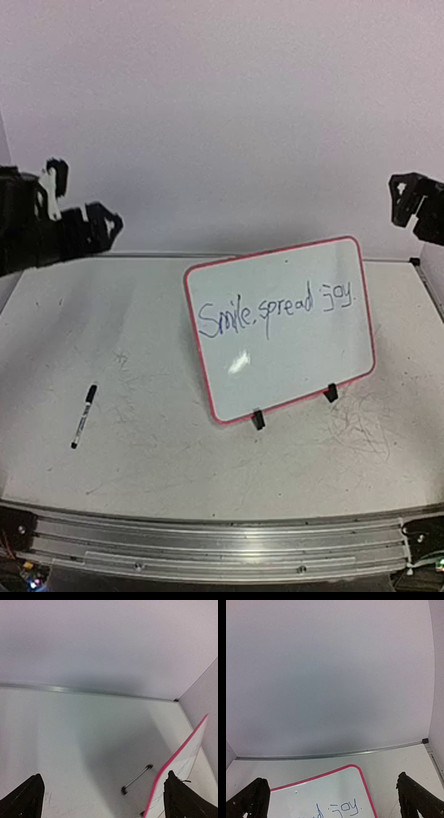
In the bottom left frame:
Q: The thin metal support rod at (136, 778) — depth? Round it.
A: approximately 17 in
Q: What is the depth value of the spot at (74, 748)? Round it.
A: approximately 17 in
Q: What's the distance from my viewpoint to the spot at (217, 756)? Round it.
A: approximately 26 in
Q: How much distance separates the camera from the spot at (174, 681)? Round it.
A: approximately 30 in
